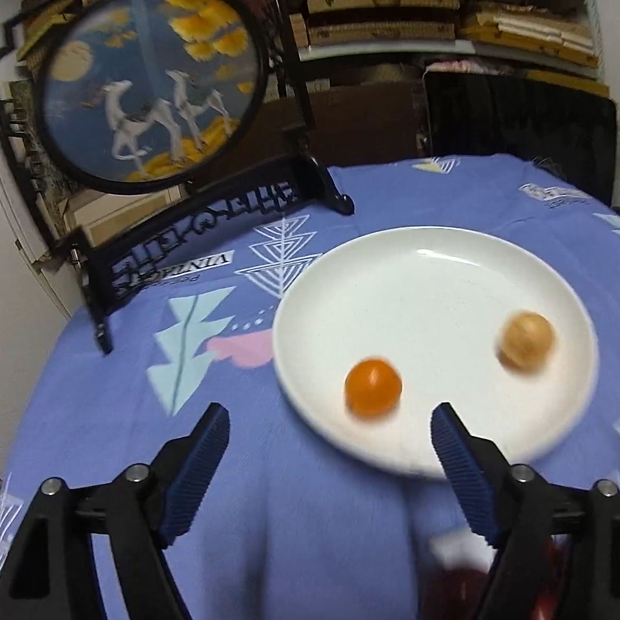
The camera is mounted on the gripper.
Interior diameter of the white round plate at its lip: 24.5 cm
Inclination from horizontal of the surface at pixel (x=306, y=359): 41°
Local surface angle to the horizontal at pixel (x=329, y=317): 23°
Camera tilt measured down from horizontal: 41°
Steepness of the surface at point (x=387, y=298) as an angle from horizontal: 3°
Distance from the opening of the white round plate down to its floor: 3.2 cm
